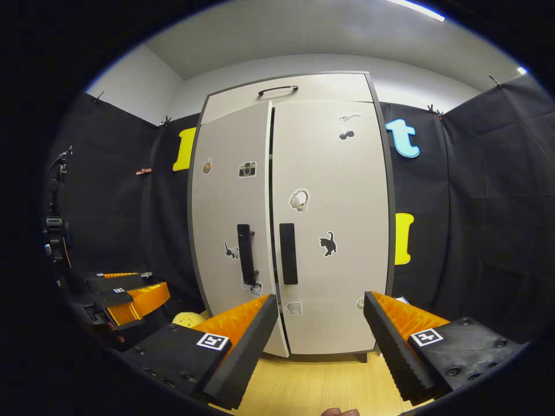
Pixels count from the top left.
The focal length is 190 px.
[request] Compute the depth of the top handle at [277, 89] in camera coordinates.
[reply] 18 inches
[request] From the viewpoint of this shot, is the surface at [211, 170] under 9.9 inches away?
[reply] no
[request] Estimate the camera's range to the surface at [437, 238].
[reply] 29 inches
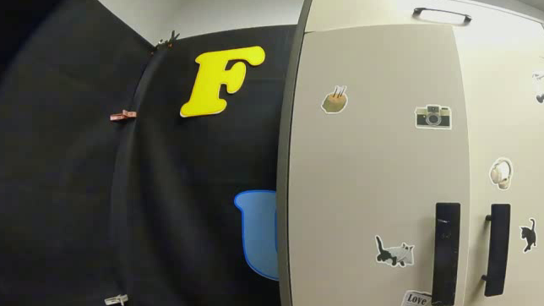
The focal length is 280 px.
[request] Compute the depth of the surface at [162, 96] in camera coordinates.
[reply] 40 inches
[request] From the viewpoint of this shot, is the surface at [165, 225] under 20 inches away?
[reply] no
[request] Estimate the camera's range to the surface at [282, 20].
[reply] 41 inches
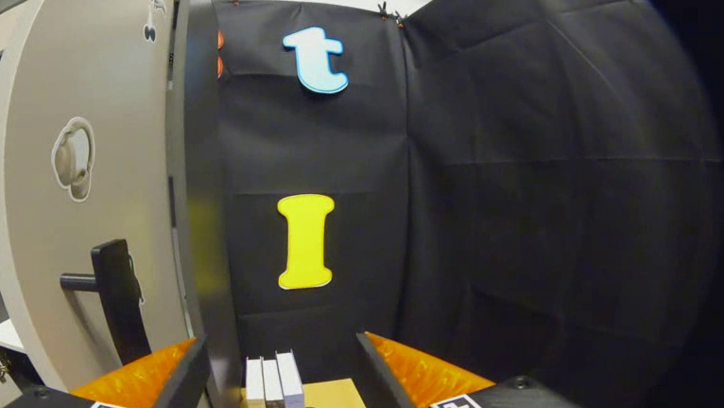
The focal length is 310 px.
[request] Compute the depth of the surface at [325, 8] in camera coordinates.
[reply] 36 inches
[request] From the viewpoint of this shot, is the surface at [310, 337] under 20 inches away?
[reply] no
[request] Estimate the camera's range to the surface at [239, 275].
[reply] 32 inches
